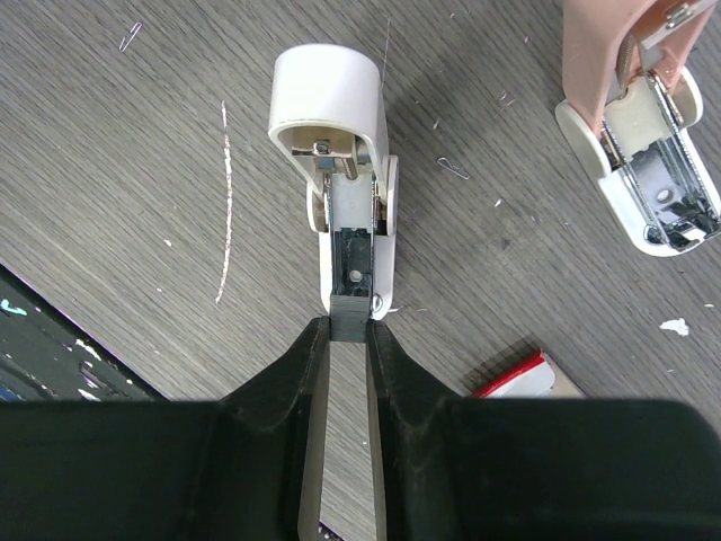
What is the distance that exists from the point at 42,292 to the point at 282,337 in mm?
112

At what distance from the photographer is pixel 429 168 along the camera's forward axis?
6.00 inches

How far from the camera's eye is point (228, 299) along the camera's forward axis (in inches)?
7.29

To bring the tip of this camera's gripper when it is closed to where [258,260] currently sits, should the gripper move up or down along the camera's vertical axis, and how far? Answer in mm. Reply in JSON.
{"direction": "up", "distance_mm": 24}

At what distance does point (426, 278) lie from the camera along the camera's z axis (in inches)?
6.66

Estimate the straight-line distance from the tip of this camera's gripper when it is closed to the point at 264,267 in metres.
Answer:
0.05

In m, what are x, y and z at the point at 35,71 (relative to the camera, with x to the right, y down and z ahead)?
(-0.115, -0.073, 0.158)

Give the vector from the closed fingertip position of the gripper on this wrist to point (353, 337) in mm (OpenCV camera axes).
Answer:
(2, 3, -2)

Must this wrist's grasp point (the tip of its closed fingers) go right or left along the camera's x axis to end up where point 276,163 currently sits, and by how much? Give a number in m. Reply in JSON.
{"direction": "left", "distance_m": 0.026}

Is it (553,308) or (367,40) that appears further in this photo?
(553,308)

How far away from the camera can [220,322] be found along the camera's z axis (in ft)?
0.63

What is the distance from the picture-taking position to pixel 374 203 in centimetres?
14.0

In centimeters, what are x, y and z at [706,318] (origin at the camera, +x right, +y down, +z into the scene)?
(12.9, 1.6, 16.0)

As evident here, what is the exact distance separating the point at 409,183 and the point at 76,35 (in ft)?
0.41

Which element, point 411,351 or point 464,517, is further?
point 411,351

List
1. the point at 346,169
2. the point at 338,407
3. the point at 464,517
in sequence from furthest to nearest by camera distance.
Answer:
the point at 338,407
the point at 346,169
the point at 464,517

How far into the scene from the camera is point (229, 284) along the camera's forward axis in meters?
0.18

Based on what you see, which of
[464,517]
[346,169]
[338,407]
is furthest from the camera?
[338,407]

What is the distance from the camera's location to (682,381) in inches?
6.77

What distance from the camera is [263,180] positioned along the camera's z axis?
0.16m

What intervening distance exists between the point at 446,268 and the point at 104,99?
0.14 m

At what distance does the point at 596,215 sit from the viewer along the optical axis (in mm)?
151

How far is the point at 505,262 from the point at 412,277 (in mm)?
34

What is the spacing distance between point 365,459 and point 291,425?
16.6 cm

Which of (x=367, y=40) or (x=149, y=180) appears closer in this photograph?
(x=367, y=40)

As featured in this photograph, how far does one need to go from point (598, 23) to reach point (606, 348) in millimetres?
131

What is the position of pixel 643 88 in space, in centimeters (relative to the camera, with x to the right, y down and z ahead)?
(7.7, -5.0, 11.6)
